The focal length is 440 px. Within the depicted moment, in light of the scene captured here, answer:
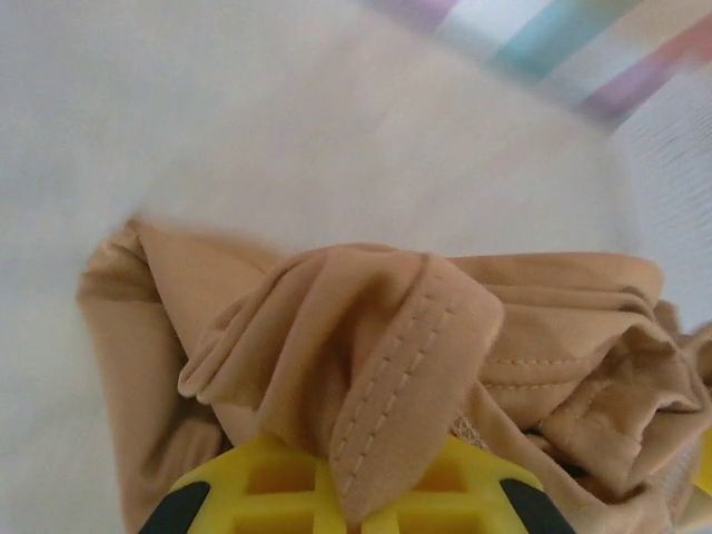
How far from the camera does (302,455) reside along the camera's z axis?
72 mm

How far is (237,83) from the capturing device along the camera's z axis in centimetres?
29.3

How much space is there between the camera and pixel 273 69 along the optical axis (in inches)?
12.34

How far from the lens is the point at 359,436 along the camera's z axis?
6.2 centimetres

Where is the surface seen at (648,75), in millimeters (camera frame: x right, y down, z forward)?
(392, -254, 567)

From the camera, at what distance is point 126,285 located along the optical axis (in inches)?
8.63

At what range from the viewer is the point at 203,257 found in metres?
0.24

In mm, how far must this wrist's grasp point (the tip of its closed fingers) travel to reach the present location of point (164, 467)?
145

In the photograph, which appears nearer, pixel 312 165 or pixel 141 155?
pixel 141 155

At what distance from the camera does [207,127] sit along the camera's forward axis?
0.27 m

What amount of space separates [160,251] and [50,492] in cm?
11.5

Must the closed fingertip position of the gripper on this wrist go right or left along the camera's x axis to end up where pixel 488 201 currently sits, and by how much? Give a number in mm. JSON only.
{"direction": "right", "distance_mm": 127}

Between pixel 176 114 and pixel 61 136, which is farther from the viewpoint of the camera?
pixel 176 114

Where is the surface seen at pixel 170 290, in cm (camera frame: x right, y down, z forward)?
(-8.8, 1.1, 21.4)

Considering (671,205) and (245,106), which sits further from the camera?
(671,205)

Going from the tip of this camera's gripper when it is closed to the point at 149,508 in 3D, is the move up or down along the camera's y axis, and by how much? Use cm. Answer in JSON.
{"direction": "down", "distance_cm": 7.1}

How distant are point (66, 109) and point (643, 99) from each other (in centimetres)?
70.0

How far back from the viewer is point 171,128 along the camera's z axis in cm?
25.9

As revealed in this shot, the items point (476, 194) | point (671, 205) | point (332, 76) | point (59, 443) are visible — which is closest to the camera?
point (59, 443)

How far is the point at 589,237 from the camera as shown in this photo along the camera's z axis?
18.64 inches

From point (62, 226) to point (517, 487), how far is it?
232 mm

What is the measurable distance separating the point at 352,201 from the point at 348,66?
12.5cm

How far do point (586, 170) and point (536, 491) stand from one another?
21.45 inches

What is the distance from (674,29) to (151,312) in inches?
24.75

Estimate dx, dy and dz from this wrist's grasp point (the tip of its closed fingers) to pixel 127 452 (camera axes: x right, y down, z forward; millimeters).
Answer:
(-101, 47, 101)

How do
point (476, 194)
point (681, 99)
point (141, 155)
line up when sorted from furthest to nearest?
point (681, 99)
point (476, 194)
point (141, 155)

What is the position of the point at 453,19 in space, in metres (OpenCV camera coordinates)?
(0.112, -0.270, 0.470)
